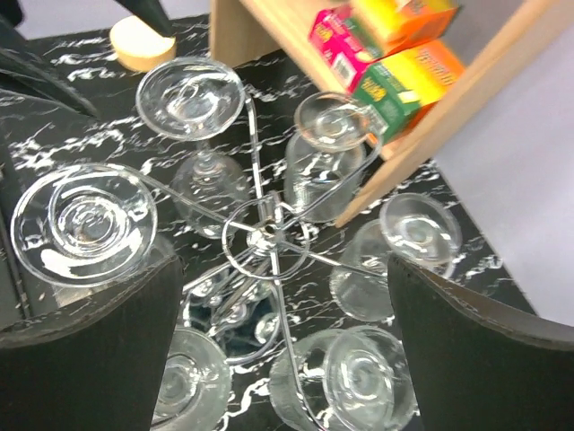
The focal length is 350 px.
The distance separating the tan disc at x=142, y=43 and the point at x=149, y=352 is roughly 66.9 cm.
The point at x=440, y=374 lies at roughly 9.8 cm from the camera.
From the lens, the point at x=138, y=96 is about 23.1 cm away.
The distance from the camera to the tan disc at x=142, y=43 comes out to 62.9 cm.
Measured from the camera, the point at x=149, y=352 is 11.2 cm away.
